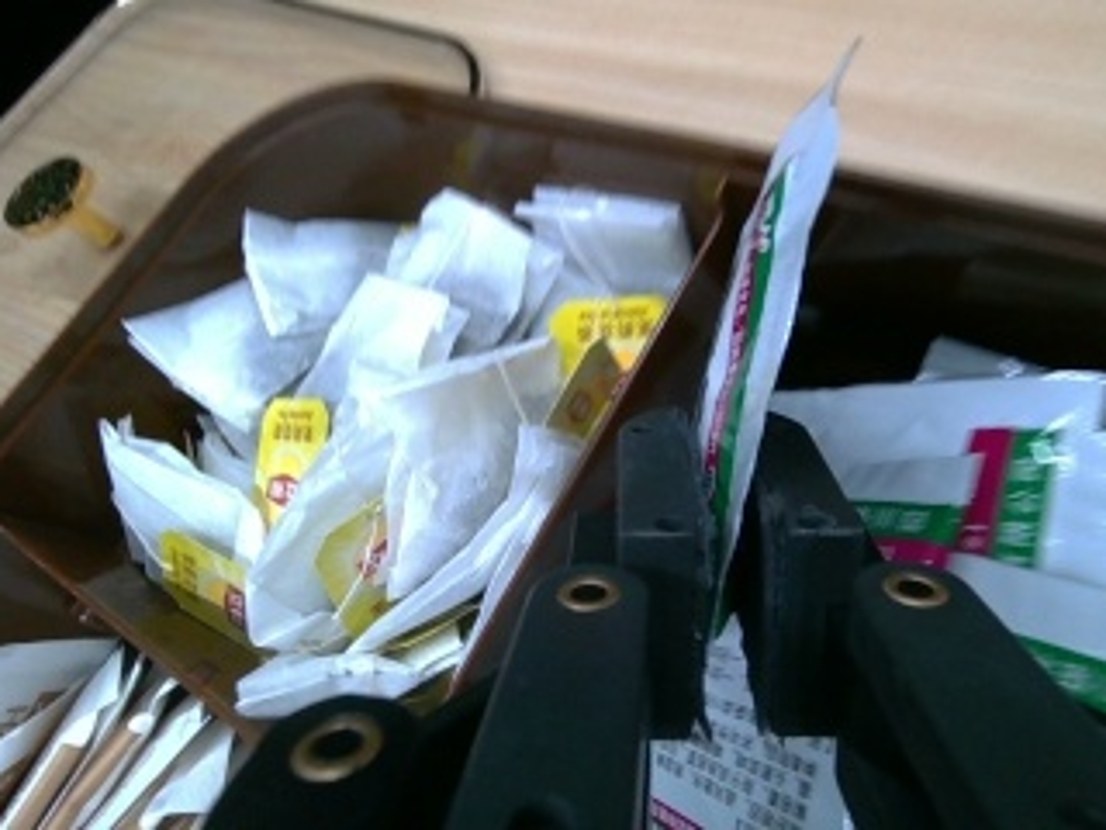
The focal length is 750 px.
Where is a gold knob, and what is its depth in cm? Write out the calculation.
Location: (50, 205)
Edges: (61, 226), (74, 161)
Apparent size = sqrt((74 - 61)^2 + (226 - 161)^2) = 66 px
Physical size: about 2.3 cm
Distance from the camera = focal length * physical size / apparent size = 750 * 2.3 / 66 = 26.1 cm
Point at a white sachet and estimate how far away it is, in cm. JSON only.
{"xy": [312, 257], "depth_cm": 18.6}
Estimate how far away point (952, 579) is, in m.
0.071
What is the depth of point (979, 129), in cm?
19.8
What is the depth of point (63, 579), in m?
0.147
